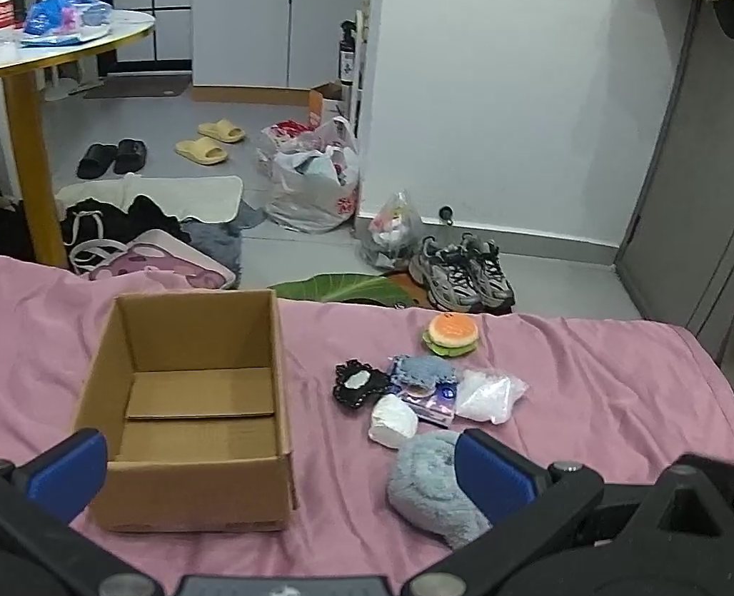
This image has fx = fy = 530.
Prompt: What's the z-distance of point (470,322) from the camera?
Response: 1.9 ft.

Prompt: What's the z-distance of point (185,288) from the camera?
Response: 2.1 ft.

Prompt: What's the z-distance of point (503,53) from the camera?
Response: 4.2 ft.

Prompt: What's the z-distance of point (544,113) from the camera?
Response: 4.6 ft.

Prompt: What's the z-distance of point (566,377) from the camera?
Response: 1.8 ft.

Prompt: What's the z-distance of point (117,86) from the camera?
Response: 8.5 ft.

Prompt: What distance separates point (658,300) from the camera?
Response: 4.7 ft.

